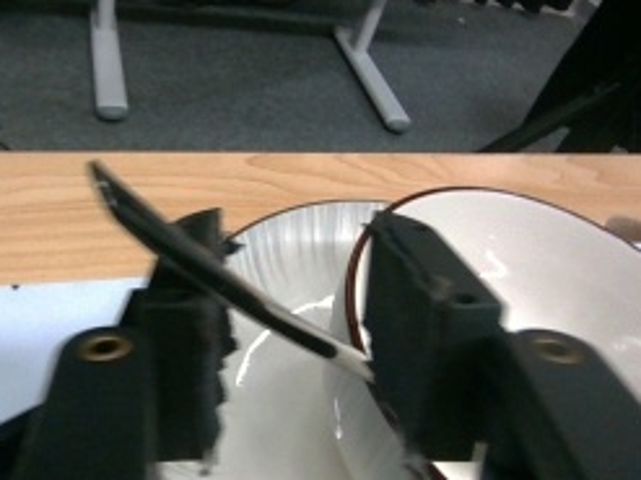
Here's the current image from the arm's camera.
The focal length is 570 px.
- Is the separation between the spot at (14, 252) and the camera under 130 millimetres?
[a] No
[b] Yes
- [a] No
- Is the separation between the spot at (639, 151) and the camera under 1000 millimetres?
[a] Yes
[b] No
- [b] No
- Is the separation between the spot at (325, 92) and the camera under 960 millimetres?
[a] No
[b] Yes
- [a] No
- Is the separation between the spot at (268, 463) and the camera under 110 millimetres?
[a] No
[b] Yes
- [a] No
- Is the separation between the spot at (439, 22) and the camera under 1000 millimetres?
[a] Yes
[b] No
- [b] No
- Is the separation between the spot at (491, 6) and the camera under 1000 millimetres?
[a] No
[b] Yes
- [a] No
